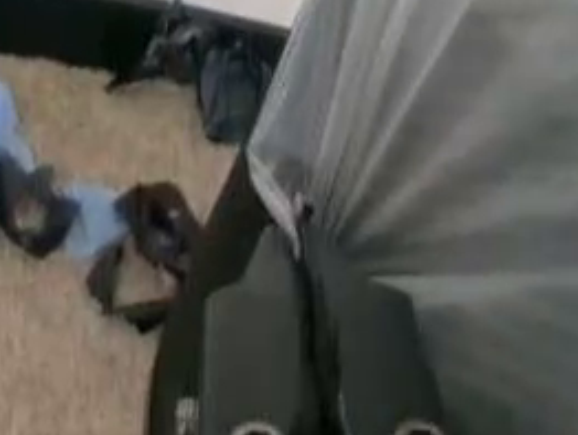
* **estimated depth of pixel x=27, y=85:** 48 cm
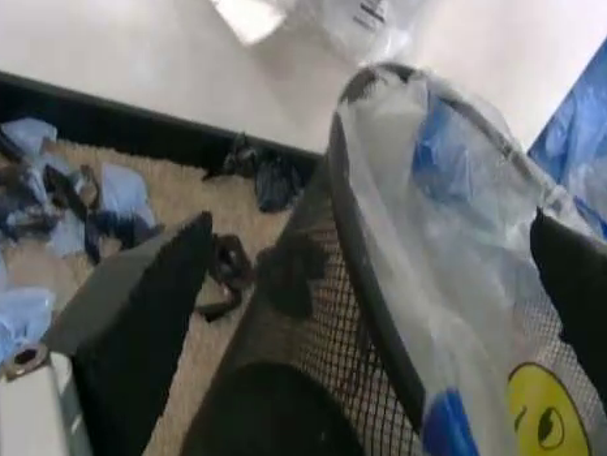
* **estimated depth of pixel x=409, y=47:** 55 cm
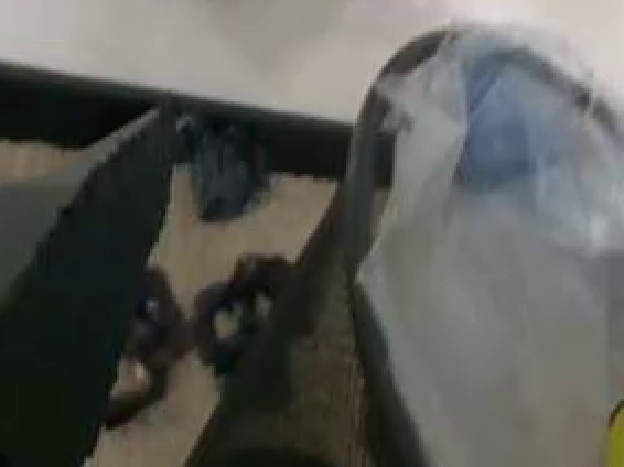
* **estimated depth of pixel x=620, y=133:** 31 cm
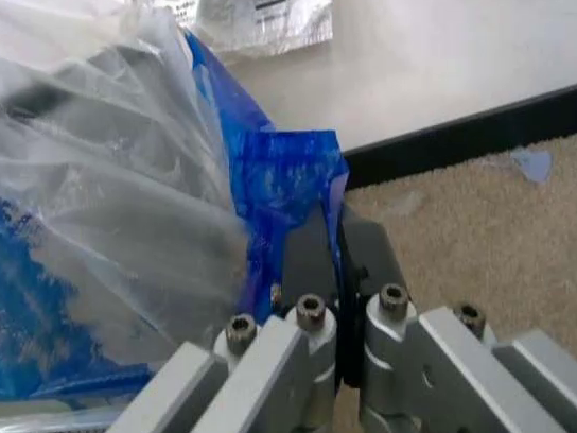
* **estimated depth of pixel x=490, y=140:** 46 cm
